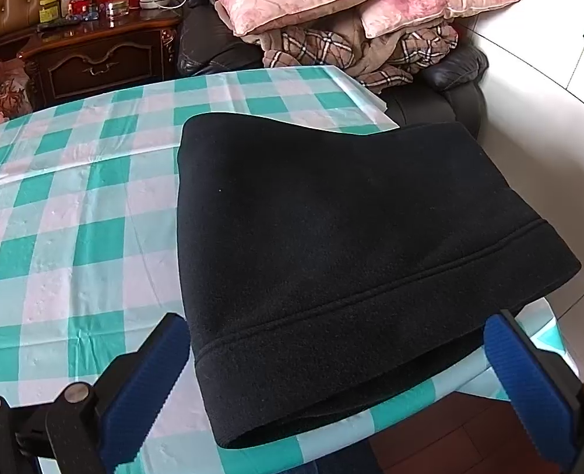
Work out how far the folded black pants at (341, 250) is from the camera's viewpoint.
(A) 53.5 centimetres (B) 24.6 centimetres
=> (B) 24.6 centimetres
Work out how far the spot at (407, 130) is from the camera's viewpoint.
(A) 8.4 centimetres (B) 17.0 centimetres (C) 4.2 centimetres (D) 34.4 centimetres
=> (D) 34.4 centimetres
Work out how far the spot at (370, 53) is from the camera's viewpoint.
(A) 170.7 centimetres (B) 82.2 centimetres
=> (B) 82.2 centimetres
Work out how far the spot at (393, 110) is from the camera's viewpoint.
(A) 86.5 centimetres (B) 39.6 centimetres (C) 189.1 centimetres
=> (A) 86.5 centimetres
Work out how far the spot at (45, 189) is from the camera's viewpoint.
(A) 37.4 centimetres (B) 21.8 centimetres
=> (A) 37.4 centimetres
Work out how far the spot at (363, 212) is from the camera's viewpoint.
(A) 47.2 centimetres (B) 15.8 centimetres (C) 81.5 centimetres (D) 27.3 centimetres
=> (D) 27.3 centimetres
